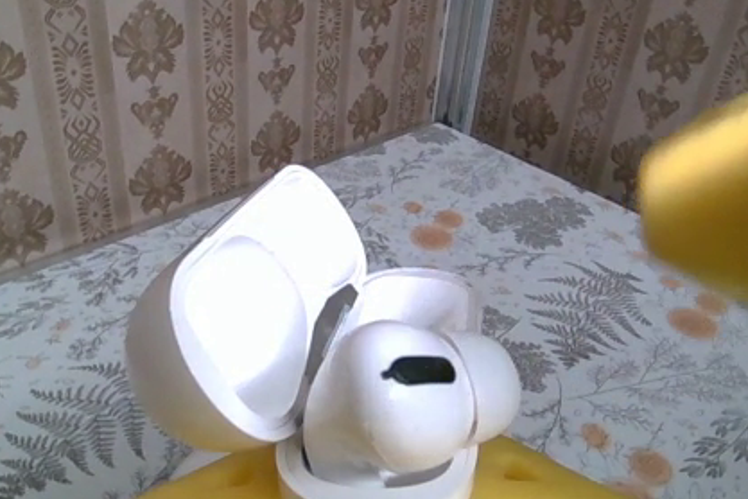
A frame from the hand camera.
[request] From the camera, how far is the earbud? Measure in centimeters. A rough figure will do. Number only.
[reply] 7
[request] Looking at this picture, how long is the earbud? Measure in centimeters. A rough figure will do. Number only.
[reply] 2
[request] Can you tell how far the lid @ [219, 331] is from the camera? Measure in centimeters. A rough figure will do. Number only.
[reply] 8
